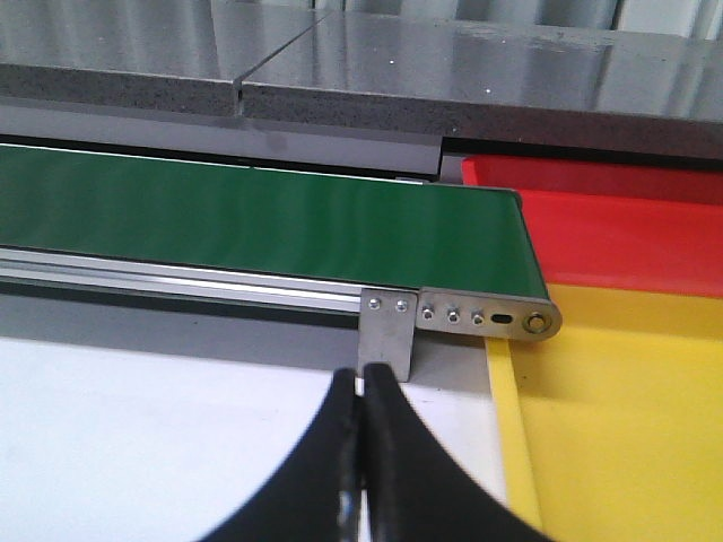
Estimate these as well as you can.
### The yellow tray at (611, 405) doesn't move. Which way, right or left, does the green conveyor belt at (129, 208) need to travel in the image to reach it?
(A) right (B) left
(A) right

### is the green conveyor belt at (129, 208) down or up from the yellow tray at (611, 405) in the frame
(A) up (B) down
(A) up

